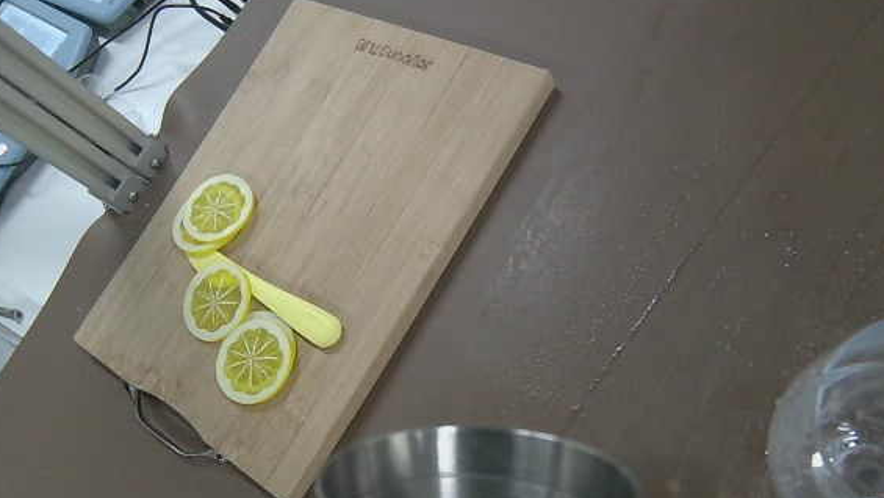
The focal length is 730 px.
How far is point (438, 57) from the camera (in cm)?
51.5
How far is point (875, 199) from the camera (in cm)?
39.2
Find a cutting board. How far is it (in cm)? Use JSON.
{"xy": [373, 133], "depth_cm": 51.5}
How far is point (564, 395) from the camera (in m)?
0.424
